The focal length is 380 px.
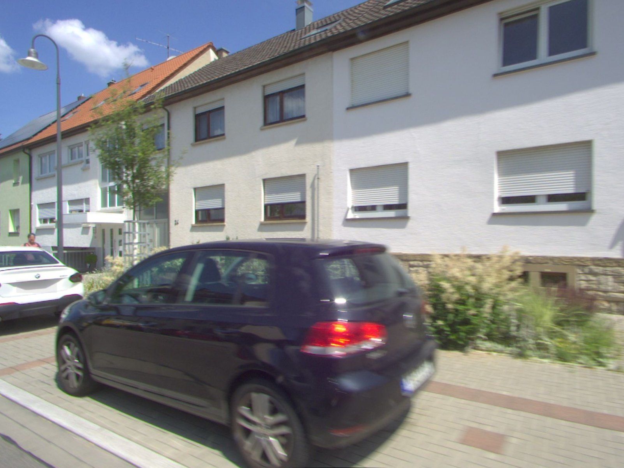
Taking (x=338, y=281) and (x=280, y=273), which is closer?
(x=280, y=273)

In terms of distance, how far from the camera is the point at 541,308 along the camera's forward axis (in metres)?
4.84

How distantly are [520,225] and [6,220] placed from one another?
30.1 metres

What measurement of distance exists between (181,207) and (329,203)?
274 inches

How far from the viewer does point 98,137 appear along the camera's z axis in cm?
674

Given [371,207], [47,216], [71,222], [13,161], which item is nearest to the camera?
[371,207]

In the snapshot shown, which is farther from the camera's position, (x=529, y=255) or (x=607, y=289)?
(x=529, y=255)

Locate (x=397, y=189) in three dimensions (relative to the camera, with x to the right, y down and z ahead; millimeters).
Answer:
(2213, -1104, 9751)

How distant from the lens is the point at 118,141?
6.82 m

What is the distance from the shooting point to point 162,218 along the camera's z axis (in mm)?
16408

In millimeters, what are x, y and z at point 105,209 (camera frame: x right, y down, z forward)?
(-9671, -1094, 18735)

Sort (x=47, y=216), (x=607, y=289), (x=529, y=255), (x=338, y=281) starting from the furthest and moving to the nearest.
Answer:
1. (x=47, y=216)
2. (x=529, y=255)
3. (x=607, y=289)
4. (x=338, y=281)

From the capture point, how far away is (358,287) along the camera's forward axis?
117 inches

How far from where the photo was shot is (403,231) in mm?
9527

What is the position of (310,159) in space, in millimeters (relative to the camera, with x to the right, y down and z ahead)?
(-24, -2109, 11312)

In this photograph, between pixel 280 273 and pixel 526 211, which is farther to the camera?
pixel 526 211

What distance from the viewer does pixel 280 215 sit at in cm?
1226

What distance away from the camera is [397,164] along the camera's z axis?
9.69 metres

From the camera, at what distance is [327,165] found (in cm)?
1093

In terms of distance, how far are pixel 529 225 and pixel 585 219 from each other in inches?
39.2

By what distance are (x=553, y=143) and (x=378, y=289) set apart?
665 centimetres

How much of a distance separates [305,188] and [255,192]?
2.03 meters

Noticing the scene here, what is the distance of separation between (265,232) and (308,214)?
5.92 feet
